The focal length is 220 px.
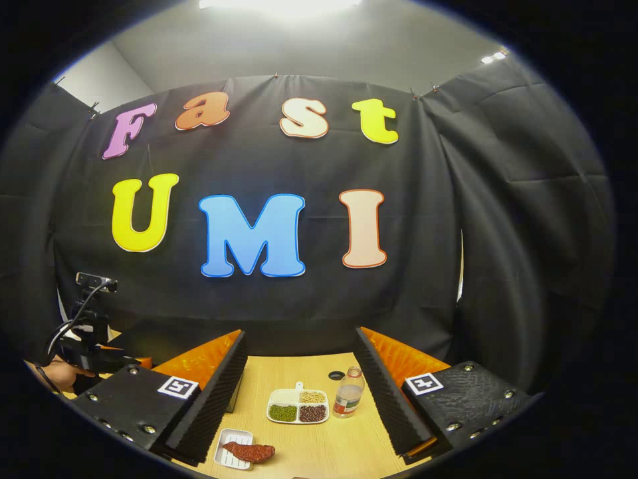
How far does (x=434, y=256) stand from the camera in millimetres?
690

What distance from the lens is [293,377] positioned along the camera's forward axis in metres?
0.510

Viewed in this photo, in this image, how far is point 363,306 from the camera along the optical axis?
676 millimetres

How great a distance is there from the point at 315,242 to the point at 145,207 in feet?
1.955

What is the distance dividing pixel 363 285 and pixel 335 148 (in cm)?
53.9

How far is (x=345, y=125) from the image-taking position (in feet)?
2.282

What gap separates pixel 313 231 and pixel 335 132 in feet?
1.382

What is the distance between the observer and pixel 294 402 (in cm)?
38.1

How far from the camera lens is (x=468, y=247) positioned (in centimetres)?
63.1

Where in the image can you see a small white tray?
(228, 458)

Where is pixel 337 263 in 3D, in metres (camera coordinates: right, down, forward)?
(0.059, 0.086, 0.666)

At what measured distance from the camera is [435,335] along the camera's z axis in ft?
2.132

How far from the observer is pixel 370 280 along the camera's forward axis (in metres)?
0.684

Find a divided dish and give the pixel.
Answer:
(298, 407)

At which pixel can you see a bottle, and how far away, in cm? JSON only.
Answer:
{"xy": [348, 392], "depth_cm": 32.8}

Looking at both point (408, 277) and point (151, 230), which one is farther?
point (408, 277)

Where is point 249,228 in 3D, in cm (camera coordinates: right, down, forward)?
(-20.8, -3.8, 61.3)

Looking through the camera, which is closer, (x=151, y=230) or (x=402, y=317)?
(x=151, y=230)

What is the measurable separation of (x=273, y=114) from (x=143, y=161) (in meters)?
0.520
